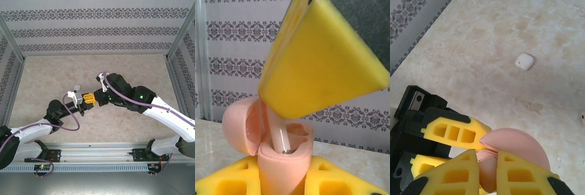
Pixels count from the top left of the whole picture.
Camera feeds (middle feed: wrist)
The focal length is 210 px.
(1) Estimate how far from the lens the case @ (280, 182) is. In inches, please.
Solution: That's 3.0 in.
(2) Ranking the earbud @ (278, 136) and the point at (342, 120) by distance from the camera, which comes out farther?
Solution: The point at (342, 120) is the farther one.
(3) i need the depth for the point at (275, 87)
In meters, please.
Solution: Depth: 0.070 m.
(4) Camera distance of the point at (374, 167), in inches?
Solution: 22.2 in.
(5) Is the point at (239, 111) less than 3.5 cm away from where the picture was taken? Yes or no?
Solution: No.
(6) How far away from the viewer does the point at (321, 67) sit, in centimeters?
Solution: Its depth is about 6.1 cm.
